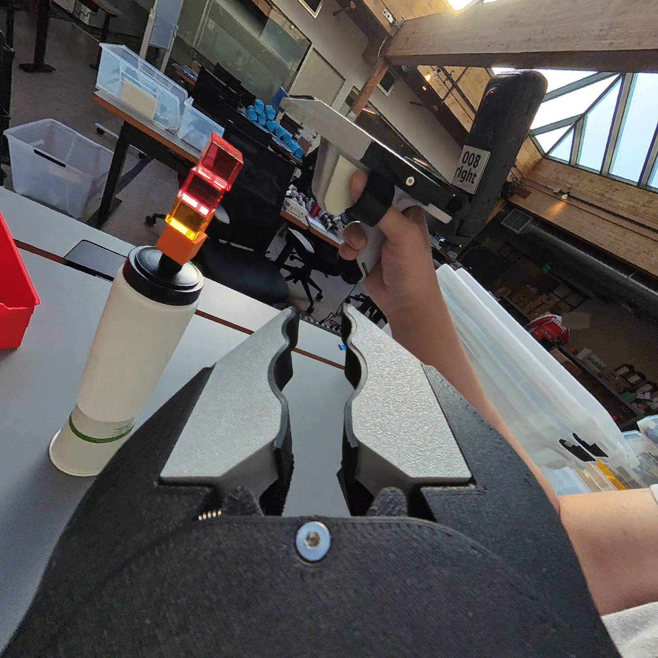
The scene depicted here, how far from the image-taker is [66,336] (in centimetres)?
48.3

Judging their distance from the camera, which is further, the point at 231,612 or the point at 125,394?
the point at 125,394

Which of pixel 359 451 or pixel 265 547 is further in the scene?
pixel 359 451

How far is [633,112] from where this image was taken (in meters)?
5.120

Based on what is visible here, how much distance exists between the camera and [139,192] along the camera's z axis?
8.181 ft

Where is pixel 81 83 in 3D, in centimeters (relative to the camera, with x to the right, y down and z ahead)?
(-296.1, -294.2, 351.1)

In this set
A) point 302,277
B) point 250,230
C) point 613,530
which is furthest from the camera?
point 302,277

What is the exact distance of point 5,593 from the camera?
0.887ft

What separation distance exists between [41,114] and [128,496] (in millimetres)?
3826

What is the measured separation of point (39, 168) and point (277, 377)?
92.39 inches

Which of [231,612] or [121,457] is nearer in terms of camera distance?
[231,612]

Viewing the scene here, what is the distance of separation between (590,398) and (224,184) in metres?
0.699

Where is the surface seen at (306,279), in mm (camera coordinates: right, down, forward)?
(-223, -464, 2769)

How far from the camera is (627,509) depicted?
0.351 m

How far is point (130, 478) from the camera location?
0.203 ft

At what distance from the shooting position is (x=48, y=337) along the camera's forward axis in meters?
0.462

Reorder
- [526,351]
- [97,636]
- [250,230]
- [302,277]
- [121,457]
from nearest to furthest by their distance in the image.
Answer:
[97,636] < [121,457] < [526,351] < [250,230] < [302,277]

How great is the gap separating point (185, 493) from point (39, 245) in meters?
0.780

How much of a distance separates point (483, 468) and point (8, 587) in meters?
0.460

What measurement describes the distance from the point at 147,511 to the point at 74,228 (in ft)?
2.855

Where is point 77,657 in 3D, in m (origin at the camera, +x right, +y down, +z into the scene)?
(-0.033, 0.043, 0.037)

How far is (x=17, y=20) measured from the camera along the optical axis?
12.221 ft

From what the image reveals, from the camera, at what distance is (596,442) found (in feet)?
1.949
